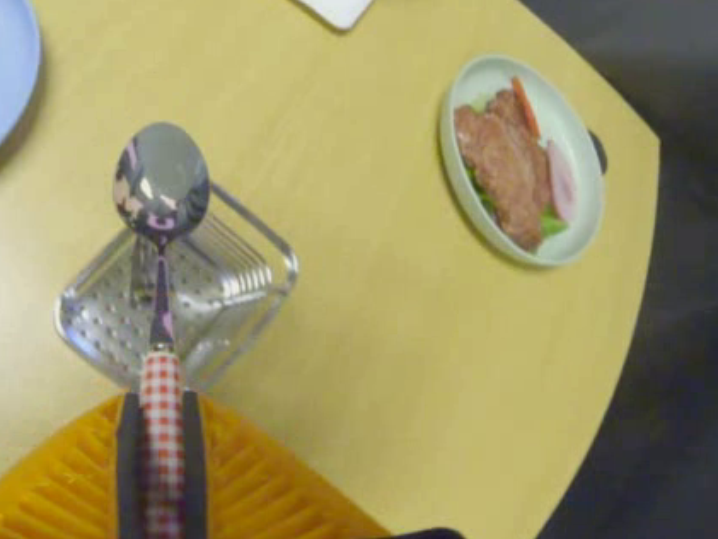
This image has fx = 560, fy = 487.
[request] Distance of pixel x=4, y=369 from the lens? (in centimeters) Roughly is fine.
[reply] The picture puts pixel x=4, y=369 at a depth of 27 centimetres.
[request] What's the camera depth reading for pixel x=599, y=23? (in centimeters) Roughly is fine.
[reply] The camera sees pixel x=599, y=23 at a depth of 64 centimetres.
[request] What depth does the camera see pixel x=452, y=24 at? (in centimeters) Roughly is fine.
[reply] Seen from the camera, pixel x=452, y=24 lies at a depth of 51 centimetres.
